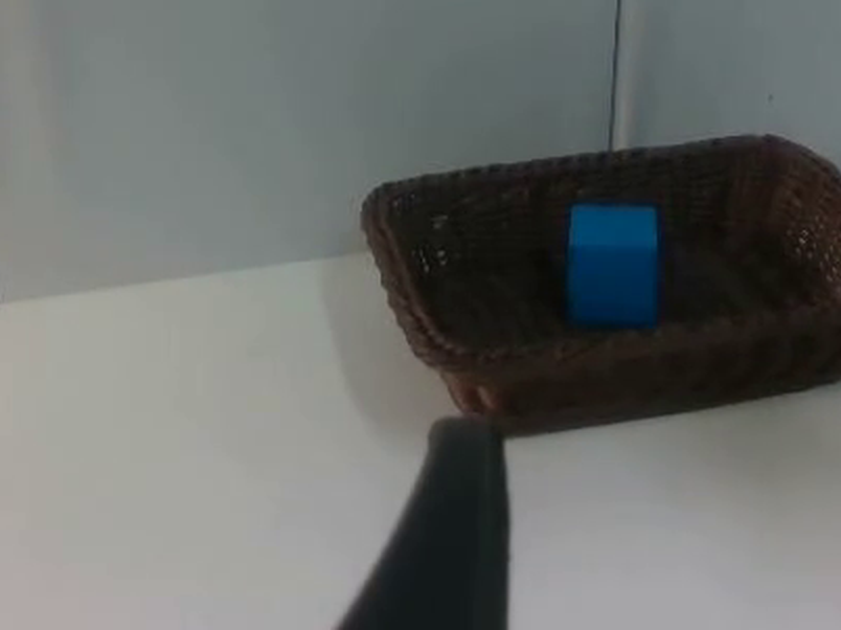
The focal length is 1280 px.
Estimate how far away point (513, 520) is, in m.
0.624
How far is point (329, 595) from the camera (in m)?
0.585
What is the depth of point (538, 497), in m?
0.638
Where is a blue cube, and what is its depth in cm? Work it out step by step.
Pixel: (611, 237)
Endpoints: (567, 265), (657, 265)
Apparent size = 657 − 567 = 90 px
Real size ≈ 4.9 cm
Distance = focal length × real size / apparent size = 1280 × 4.9 / 90 = 69.7 cm
